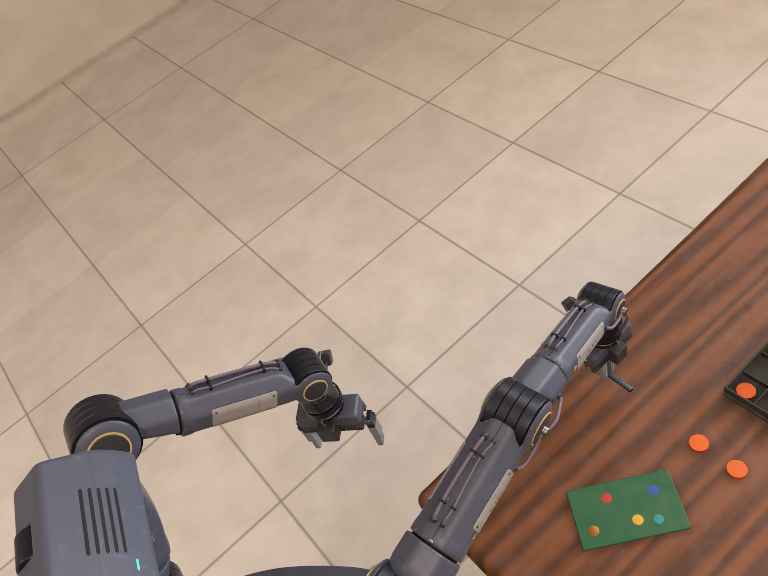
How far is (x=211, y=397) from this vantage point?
1.042m

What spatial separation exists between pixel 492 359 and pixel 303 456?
76.9 centimetres

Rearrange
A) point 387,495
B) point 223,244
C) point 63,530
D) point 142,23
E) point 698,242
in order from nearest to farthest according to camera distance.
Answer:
1. point 63,530
2. point 698,242
3. point 387,495
4. point 223,244
5. point 142,23

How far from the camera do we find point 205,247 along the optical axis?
3.444 m

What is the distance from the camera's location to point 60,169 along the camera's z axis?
427.0 cm

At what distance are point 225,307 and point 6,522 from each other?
1.184 meters

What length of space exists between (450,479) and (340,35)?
377.5 centimetres

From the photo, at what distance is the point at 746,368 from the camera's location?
1446 mm

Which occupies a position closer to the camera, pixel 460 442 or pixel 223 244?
pixel 460 442

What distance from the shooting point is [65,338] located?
331.3cm

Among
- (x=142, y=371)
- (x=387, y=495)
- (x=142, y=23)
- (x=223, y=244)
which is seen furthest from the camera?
(x=142, y=23)

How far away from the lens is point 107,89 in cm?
474.5

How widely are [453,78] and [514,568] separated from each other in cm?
290.6

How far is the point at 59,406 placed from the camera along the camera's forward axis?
10.012 feet

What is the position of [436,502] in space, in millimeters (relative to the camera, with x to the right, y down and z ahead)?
(78, 317, 1054)

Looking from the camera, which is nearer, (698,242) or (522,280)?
(698,242)

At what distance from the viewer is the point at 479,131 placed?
3.421 m

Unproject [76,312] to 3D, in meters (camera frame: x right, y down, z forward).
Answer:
(-1.471, 0.117, 3.407)

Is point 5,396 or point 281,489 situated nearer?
point 281,489

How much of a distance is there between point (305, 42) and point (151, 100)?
1.039m

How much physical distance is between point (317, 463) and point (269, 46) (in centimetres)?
296.0

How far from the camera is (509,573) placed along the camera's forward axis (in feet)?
4.408

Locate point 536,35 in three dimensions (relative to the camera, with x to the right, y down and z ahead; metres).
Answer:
(0.810, -1.341, 3.783)
